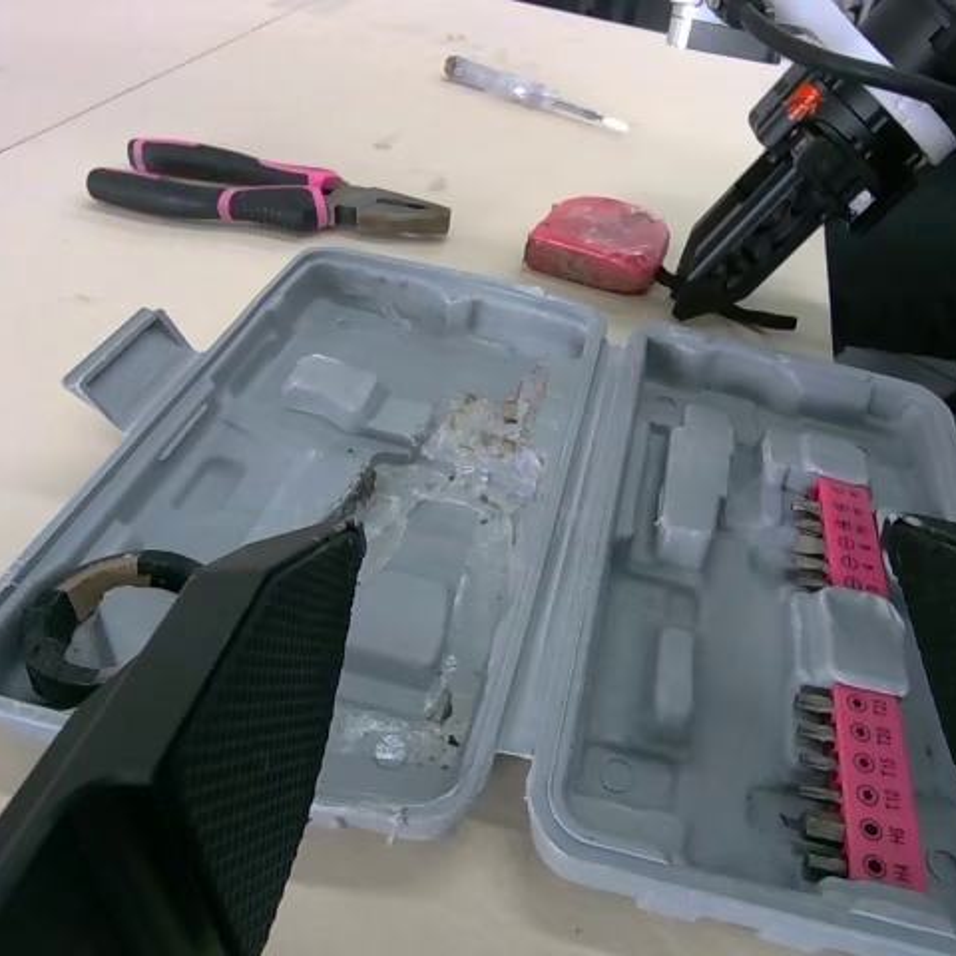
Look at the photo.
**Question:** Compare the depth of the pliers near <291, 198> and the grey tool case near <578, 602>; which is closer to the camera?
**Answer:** The grey tool case

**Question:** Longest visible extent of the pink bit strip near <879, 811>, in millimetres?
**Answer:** Approximately 44 millimetres

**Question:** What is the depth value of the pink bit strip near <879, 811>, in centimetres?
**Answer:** Approximately 17.1 centimetres

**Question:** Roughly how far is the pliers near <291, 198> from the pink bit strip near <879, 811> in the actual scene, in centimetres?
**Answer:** Approximately 32.6 centimetres

